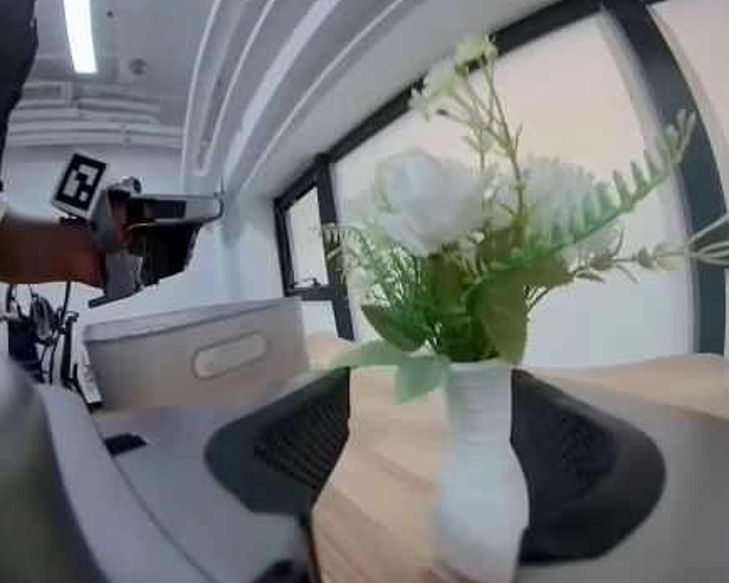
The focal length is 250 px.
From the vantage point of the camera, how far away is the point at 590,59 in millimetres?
377

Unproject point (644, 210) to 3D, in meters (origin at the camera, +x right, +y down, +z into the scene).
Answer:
(0.753, -0.196, 0.408)

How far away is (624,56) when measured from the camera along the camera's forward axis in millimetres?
294

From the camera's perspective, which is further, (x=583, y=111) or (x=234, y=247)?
(x=234, y=247)

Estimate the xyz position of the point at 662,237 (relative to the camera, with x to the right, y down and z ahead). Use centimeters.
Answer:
(79.1, -11.3, 38.3)

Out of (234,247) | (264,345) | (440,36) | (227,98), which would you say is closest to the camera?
(264,345)

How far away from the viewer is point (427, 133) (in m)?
0.94

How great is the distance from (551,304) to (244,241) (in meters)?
2.35

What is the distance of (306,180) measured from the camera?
5.646ft

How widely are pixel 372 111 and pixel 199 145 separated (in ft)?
4.16

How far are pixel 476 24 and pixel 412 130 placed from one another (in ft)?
1.73

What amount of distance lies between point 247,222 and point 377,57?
178.2cm

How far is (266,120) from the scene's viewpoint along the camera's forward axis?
137.0cm

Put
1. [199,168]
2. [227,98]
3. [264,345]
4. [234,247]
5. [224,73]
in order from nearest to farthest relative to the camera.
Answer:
[264,345]
[224,73]
[227,98]
[199,168]
[234,247]

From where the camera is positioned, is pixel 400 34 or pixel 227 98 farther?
pixel 227 98

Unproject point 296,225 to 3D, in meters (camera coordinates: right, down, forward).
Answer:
(-0.560, -0.512, 2.040)

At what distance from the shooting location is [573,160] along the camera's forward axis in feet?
1.74

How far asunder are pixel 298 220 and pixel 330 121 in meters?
0.98

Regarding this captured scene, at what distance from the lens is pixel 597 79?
0.39 meters

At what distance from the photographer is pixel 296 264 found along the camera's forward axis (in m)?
2.17

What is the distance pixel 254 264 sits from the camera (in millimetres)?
2175

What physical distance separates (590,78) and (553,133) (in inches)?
8.90

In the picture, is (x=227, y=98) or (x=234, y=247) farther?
(x=234, y=247)
